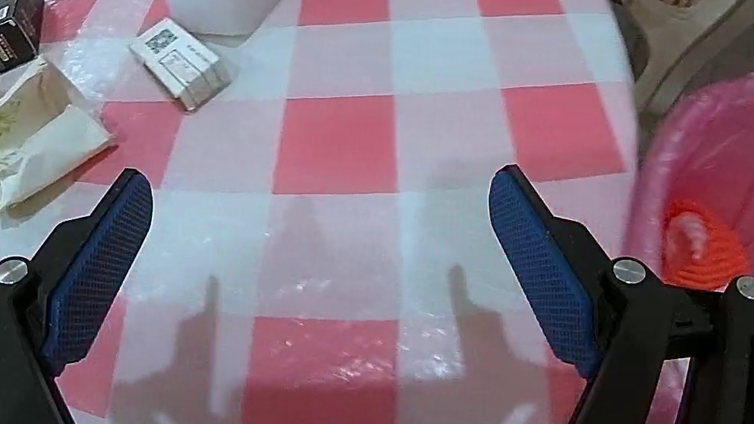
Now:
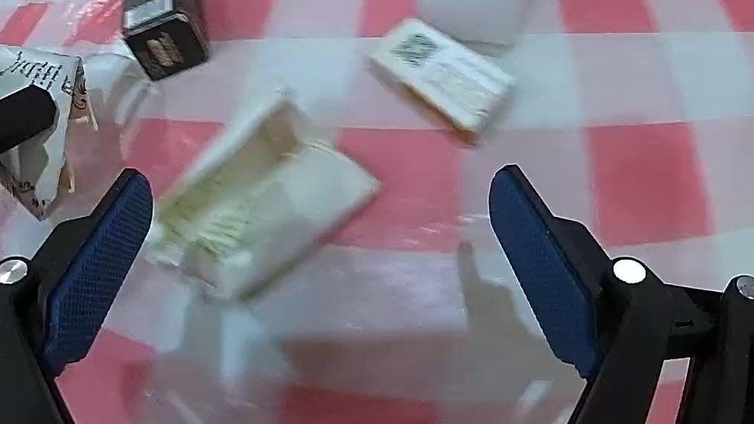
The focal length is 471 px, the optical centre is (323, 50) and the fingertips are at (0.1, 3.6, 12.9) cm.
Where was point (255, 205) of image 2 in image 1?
[25, 145]
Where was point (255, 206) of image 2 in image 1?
[25, 146]
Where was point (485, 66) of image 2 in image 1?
[202, 51]
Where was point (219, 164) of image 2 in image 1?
out of view
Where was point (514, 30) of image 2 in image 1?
[250, 25]
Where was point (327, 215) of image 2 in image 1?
[71, 155]
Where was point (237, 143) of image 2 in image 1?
[10, 101]
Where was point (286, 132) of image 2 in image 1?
[61, 101]
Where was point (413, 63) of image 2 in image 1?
[156, 50]
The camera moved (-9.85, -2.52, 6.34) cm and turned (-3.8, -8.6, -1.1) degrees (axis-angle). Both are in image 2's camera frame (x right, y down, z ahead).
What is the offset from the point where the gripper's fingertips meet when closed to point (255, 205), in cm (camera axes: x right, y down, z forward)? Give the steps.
In image 1: (25, 145)
Lens distortion: too large to triangulate
Depth ~ 16.7 cm
Right of the camera ~ -2.5 cm
Down from the camera ~ 5.8 cm
Offset = (right, down, depth) - fingertips = (-2.5, 5.8, 16.7) - (0.1, 3.6, 12.9) = (-2.6, 2.2, 3.8) cm
Is that point where the fingertips would close? no
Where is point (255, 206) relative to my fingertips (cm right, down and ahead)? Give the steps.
In image 1: (25, 146)
Lens distortion: too large to triangulate
Depth ~ 16.7 cm
Right of the camera ~ -2.5 cm
Down from the camera ~ 5.8 cm
Offset = (right, down, depth) - fingertips = (-2.5, 5.8, 16.7) - (0.1, 3.6, 12.9) = (-2.6, 2.2, 3.8) cm
Is that point where the fingertips would close? no
